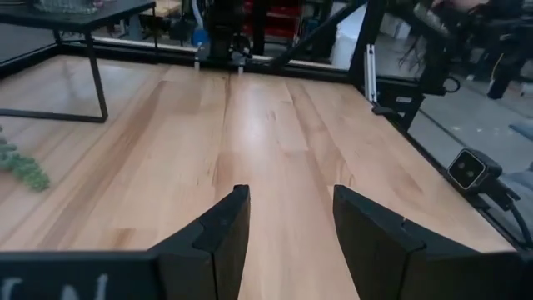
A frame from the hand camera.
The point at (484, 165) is 52 mm above the table.
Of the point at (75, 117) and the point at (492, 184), the point at (75, 117) is lower.
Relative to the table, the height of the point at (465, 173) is 29 mm.
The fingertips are 140 mm off the table.
